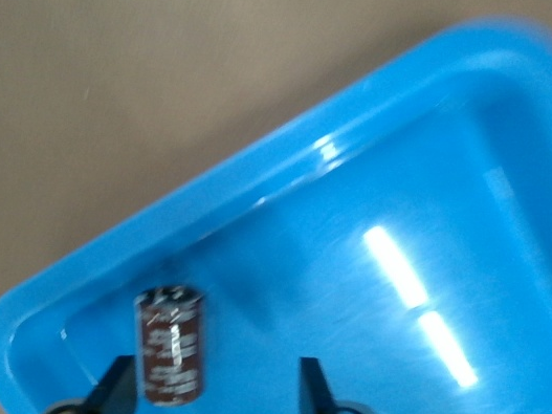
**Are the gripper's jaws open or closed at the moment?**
Open

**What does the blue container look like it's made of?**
It seems to be made of smooth, glossy plastic.

**The gripper should point straight at the brown electrolytic capacitor located at (172,346). How far must it move in each in-plane direction? Answer in cm. A rough figure will do.**
The planar move that aligns the end effector with the brown electrolytic capacitor located at (172,346) is 2 cm left and 2 cm up.

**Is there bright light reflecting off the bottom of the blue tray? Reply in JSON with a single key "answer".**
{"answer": "yes"}

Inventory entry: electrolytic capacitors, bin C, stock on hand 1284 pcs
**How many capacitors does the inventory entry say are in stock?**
1284 pcs

